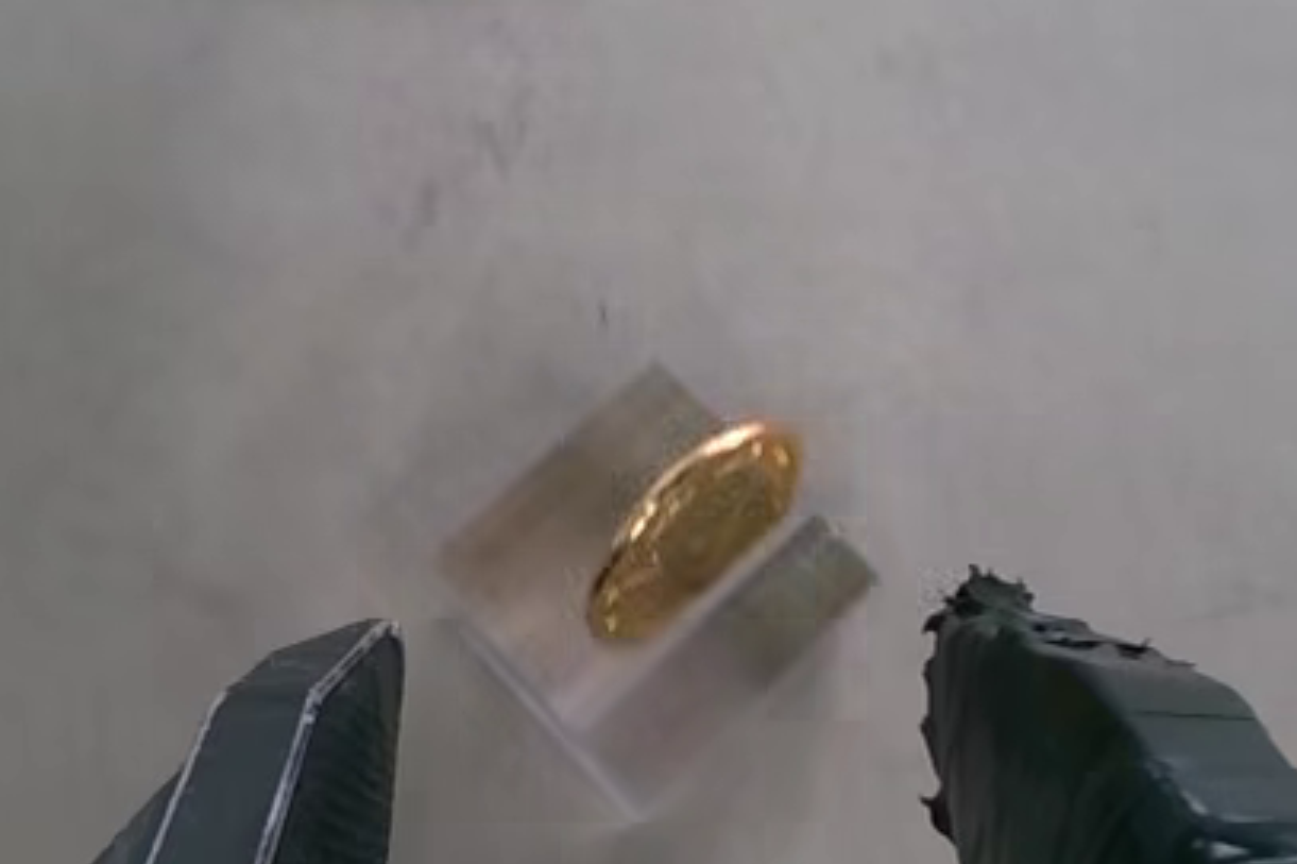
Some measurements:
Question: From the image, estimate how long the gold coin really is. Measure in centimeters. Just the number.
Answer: 2.7

